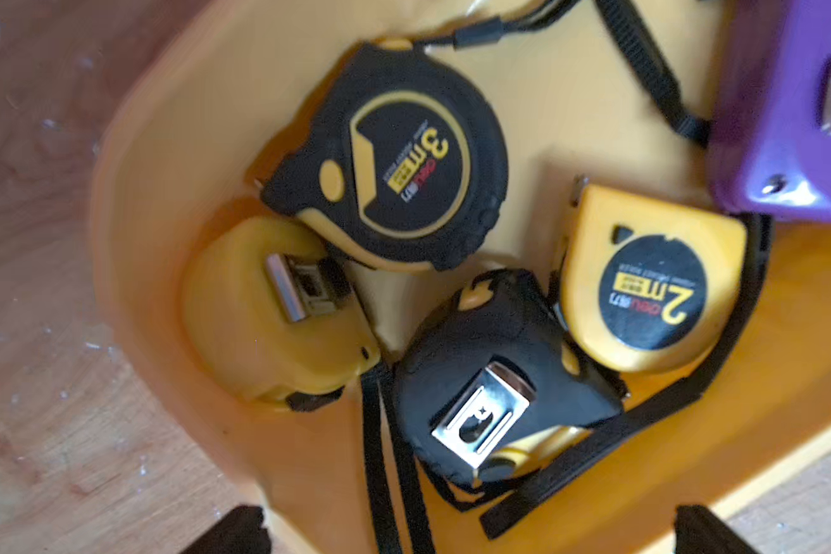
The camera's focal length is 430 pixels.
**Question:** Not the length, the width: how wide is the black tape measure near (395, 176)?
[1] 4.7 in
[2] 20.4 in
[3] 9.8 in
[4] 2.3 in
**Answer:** [4] 2.3 in

